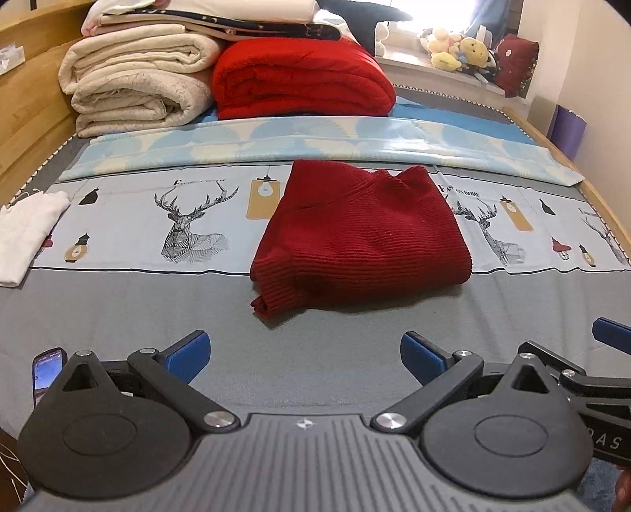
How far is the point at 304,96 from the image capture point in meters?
0.820

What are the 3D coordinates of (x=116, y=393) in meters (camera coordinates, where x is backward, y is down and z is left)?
(-0.060, 0.035, 0.052)

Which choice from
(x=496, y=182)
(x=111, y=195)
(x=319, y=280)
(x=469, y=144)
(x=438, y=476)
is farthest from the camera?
(x=469, y=144)

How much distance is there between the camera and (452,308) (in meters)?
0.420

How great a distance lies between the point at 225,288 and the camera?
430 millimetres

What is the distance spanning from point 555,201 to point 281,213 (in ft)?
2.858

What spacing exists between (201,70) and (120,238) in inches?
25.65

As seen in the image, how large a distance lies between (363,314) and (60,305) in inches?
20.57

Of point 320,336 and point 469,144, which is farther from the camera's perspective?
point 469,144

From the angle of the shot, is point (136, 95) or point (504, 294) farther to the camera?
point (136, 95)

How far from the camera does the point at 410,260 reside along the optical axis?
0.422 m

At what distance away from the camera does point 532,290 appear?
0.451m

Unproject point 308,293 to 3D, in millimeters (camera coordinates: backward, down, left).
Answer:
(-411, 42, 2)

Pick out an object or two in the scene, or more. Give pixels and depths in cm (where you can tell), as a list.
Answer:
- phone (47, 372)
- dark red knit sweater (363, 240): 44.2 cm
- white garment (28, 232)
- red blanket (299, 79): 76.6 cm
- folded light blue patterned cloth (315, 145): 73.0 cm

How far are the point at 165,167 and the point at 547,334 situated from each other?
0.924m

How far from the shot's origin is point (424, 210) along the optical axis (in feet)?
1.623

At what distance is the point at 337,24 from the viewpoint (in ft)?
2.551

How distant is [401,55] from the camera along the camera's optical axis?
4.084ft
